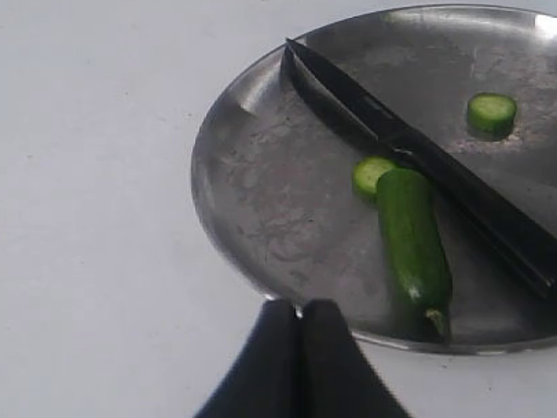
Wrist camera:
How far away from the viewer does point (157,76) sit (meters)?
The camera is 0.433 m from point (157,76).
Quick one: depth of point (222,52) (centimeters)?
It's roughly 44.5 cm from the lens.
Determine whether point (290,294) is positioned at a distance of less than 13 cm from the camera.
no
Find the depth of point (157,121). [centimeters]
That's 39.5 cm.
